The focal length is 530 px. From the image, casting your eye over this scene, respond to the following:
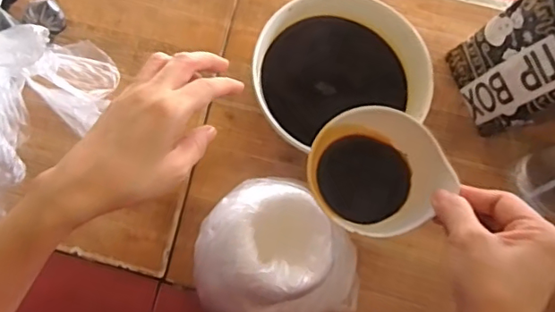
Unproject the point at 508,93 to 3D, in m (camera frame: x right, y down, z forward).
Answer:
(0.219, -0.064, 0.566)

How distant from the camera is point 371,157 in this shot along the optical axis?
1.967ft

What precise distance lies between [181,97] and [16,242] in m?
0.141

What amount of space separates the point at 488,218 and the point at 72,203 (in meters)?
0.294

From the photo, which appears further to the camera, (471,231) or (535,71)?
(535,71)

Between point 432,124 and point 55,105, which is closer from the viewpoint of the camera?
point 55,105

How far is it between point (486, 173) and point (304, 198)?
0.252 m

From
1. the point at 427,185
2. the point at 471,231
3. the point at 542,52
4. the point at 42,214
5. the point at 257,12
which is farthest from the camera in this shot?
the point at 257,12

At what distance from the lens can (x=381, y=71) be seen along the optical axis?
22.41 inches

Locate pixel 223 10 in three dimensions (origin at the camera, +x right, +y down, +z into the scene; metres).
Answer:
(-0.065, -0.173, 0.618)

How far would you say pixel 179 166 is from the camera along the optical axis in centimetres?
36.4

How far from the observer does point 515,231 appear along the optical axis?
15.63 inches

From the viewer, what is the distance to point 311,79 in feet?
1.851

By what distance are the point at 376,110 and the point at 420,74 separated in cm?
12.5

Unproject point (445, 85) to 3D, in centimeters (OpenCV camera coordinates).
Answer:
(18.4, -8.2, 64.1)

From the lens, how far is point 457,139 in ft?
2.065

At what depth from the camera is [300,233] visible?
0.482 meters

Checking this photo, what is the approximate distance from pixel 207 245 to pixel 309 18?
0.252m

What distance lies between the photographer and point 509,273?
14.93 inches

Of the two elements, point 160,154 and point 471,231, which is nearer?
point 160,154

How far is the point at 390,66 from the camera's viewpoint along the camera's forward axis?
568 mm

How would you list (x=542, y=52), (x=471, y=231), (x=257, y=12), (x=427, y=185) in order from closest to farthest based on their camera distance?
(x=471, y=231)
(x=427, y=185)
(x=542, y=52)
(x=257, y=12)

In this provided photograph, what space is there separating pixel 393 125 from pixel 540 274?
14.5 centimetres
